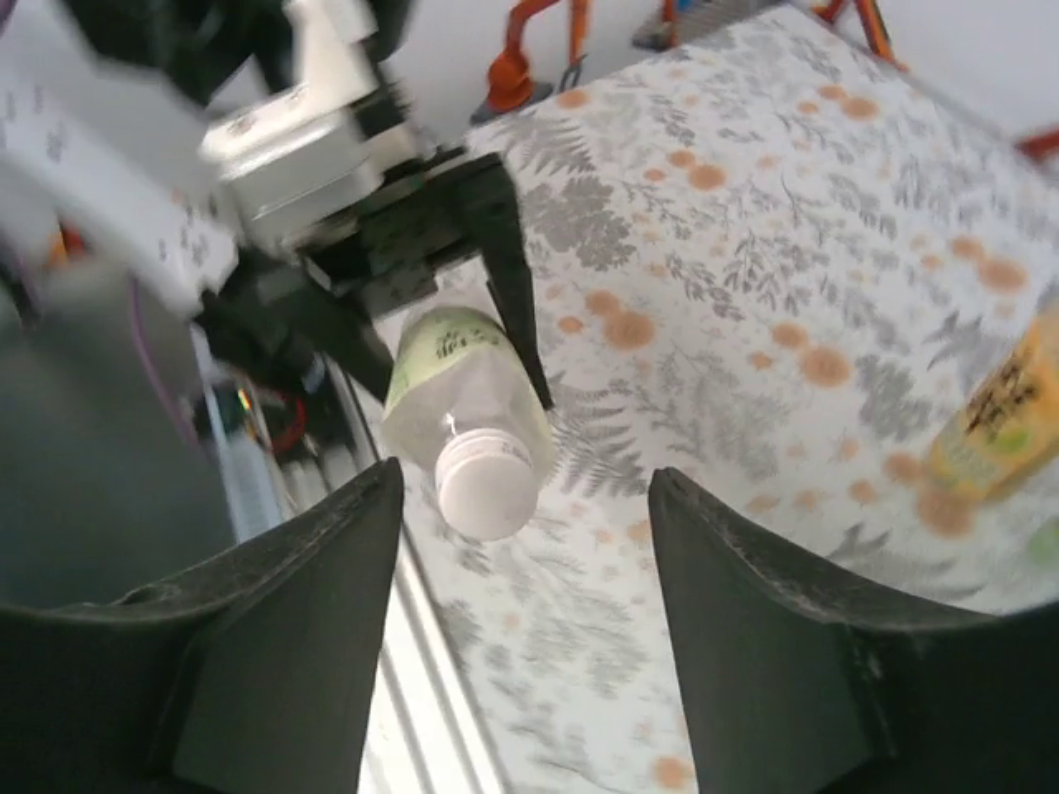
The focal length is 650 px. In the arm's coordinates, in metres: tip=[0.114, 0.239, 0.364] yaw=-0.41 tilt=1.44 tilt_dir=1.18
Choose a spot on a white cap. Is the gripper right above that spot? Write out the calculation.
White cap: at (483, 472)
Where the gripper would land: (599, 701)
Gap right in the picture ≈ -0.017 m
Gap up in the picture ≈ 0.018 m
Picture right, in the arm's axes = (cos(yaw), sin(yaw)) = (cos(-0.41), sin(-0.41)) = (0.917, -0.399)
Picture up, in the arm's axes = (-sin(yaw), cos(yaw)) = (0.399, 0.917)
Move = gap right * picture right + gap up * picture up = -0.017 * (0.917, -0.399) + 0.018 * (0.399, 0.917) = (-0.008, 0.023) m
Goal = tip + move = (0.114, 0.239) + (-0.008, 0.023) = (0.106, 0.262) m
Length of the move = sqrt((-0.008)^2 + 0.023^2) = 0.024 m
Lined up (within 0.02 m)? 0.024 >= 0.02, so no
